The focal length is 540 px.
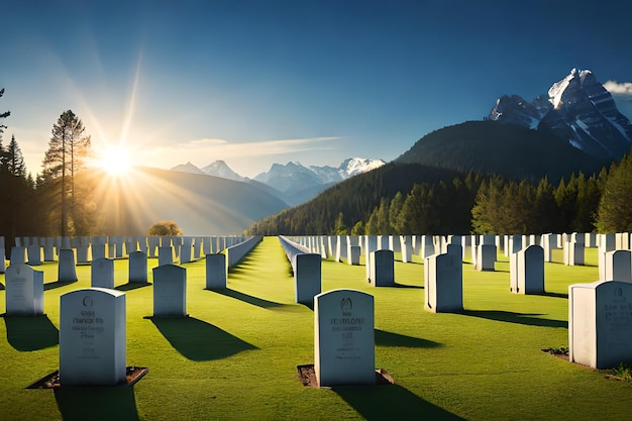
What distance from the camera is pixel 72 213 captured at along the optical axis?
64938 millimetres

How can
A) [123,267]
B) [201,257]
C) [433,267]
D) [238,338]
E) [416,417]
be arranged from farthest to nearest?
[201,257] > [123,267] > [433,267] > [238,338] > [416,417]

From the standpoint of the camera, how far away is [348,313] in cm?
778

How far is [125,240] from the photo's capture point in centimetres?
5153

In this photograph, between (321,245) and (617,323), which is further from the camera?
(321,245)

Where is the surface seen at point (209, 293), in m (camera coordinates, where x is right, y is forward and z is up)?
(-3.63, 18.38, -2.82)

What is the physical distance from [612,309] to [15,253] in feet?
94.3

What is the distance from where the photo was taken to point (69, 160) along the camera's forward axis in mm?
61656

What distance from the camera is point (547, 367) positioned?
8.59 m

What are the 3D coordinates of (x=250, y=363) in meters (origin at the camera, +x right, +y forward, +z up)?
(-1.08, 8.95, -2.54)

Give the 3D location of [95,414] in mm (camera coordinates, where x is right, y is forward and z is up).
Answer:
(-2741, 6707, -2534)

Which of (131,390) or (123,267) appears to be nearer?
(131,390)

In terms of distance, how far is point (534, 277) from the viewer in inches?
682

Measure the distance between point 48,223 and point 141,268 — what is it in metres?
49.3

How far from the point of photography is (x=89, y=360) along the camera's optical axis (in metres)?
7.80

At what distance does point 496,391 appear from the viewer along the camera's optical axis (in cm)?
745

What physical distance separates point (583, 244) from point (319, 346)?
1068 inches

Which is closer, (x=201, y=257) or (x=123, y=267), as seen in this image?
(x=123, y=267)

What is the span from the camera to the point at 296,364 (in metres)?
8.93

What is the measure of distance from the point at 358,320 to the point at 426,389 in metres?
1.33

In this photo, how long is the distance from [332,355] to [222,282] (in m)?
12.5

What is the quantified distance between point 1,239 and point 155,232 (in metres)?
33.7

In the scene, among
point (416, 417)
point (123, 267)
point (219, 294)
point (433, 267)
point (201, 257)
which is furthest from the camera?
point (201, 257)
